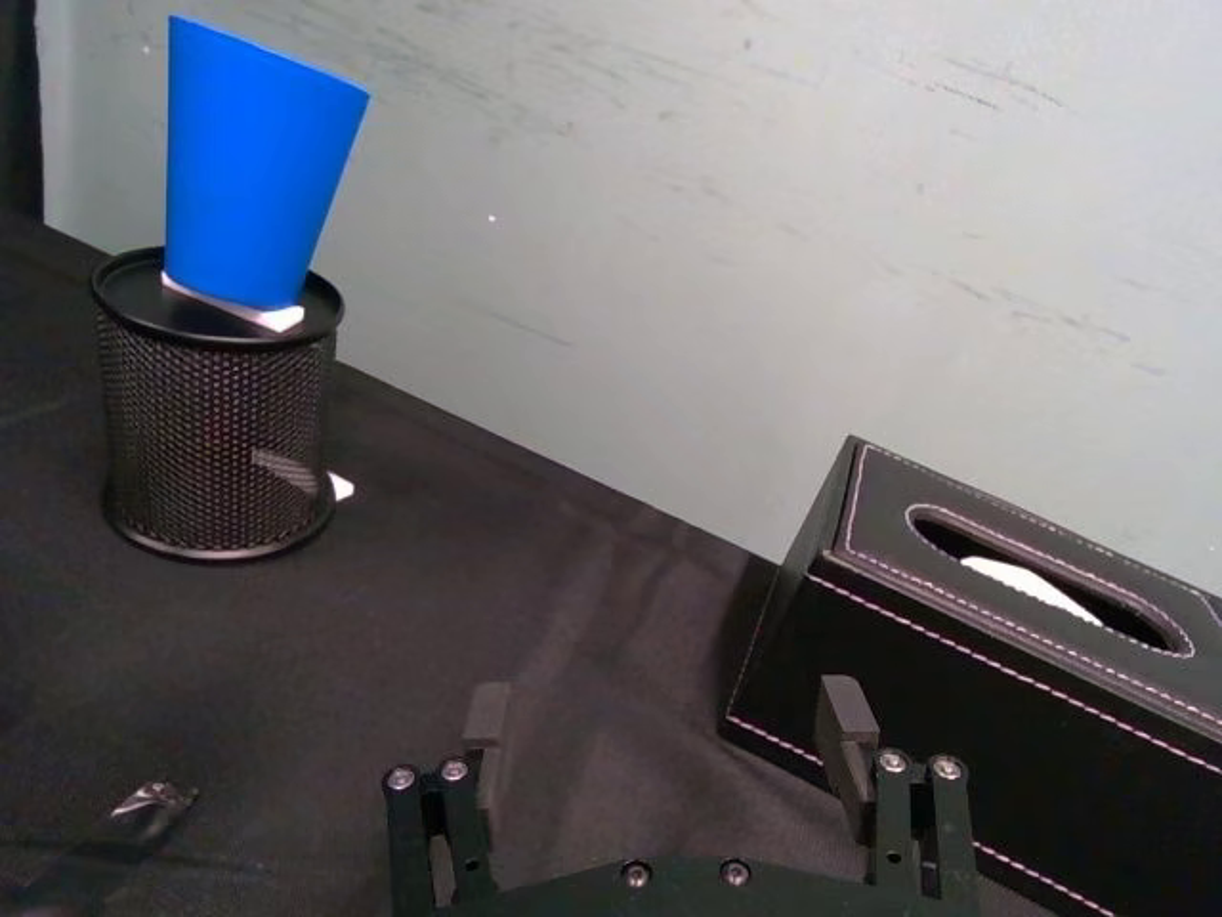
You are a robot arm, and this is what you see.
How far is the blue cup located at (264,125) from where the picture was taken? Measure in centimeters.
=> That's 23 cm.
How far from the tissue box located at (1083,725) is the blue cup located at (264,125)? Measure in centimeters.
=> roughly 33 cm
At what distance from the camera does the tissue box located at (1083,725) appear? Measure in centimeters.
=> 25 cm or so.
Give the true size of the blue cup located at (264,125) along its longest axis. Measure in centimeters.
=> It comes to about 8 cm.
